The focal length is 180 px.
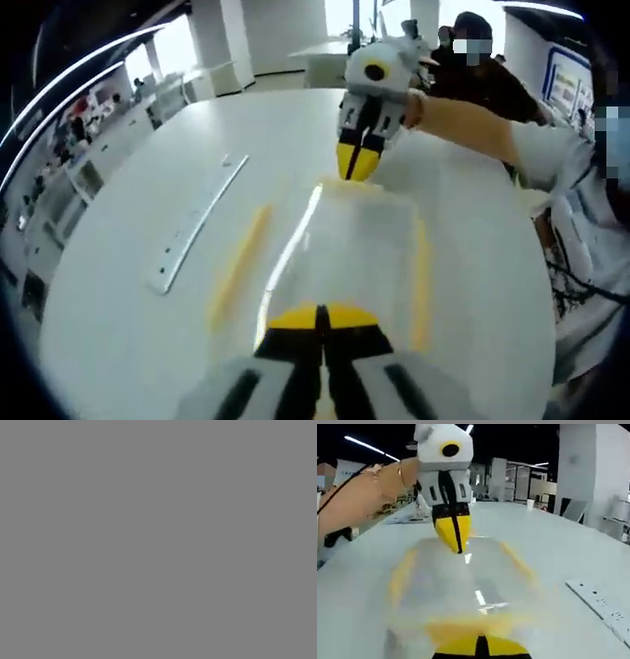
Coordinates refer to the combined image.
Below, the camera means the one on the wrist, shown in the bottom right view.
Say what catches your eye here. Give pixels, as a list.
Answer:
- yellow latch [455,629]

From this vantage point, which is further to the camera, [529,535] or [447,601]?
[529,535]

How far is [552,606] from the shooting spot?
24.8 centimetres

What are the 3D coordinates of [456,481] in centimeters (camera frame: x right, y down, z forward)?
(-2.5, -8.9, 25.5)

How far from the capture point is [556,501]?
324.8 centimetres

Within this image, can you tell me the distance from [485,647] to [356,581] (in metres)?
0.314

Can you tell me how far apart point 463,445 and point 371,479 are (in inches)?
7.72

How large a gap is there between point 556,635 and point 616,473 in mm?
3324

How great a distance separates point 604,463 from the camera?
2.104 metres

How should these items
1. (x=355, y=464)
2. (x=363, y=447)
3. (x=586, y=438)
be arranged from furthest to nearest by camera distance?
1. (x=355, y=464)
2. (x=363, y=447)
3. (x=586, y=438)

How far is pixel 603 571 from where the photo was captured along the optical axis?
0.369 metres

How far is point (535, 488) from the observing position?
18.840 ft

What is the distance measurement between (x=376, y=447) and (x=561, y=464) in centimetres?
528.2

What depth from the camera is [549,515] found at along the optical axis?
1.224m

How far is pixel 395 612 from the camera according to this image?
0.225 meters

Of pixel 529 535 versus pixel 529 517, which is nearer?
pixel 529 535

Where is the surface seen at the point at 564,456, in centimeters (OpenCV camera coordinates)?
(172.4, -170.0, 286.9)

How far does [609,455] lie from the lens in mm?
2072
